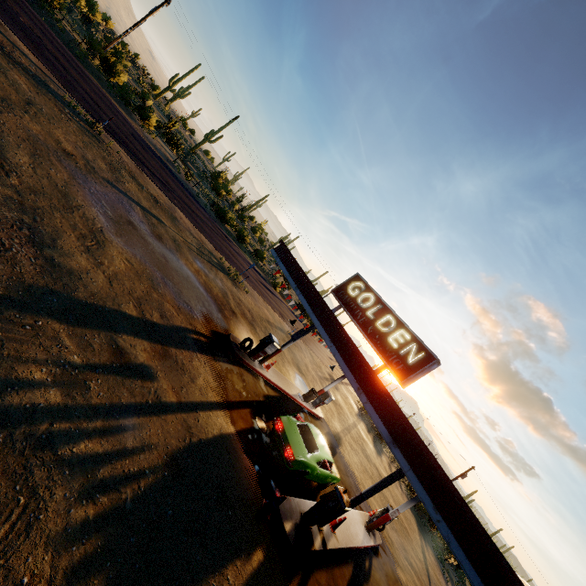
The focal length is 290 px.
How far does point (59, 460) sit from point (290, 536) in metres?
6.79

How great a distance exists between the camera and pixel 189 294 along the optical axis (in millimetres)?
13125

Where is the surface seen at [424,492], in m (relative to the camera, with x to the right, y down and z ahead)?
(2.92, 4.42, 6.51)

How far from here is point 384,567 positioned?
14.2 meters

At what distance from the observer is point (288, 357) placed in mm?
23000

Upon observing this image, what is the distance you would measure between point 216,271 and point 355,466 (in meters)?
17.4

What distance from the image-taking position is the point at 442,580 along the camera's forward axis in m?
24.3

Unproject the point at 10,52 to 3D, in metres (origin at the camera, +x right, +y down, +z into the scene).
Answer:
(-11.07, -9.42, 11.48)

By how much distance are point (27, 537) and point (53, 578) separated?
23.7 inches

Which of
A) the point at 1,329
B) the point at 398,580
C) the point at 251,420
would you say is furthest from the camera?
the point at 398,580

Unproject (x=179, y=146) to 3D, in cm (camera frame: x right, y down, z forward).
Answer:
(-1400, -1808, 3628)

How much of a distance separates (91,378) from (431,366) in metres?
9.74

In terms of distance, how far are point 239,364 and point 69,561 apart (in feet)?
31.0

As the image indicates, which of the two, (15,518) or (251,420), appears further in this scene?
(251,420)

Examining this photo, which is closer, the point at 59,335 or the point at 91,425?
the point at 91,425

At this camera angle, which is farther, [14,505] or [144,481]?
[144,481]

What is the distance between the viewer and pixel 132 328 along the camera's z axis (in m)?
7.99

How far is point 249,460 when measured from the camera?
925 cm

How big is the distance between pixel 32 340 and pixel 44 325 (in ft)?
1.51

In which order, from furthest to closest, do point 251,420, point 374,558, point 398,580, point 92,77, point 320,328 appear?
1. point 92,77
2. point 398,580
3. point 374,558
4. point 251,420
5. point 320,328

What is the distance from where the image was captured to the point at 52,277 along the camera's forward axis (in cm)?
658

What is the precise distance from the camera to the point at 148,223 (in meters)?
13.7

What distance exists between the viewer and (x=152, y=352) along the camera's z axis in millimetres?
8180
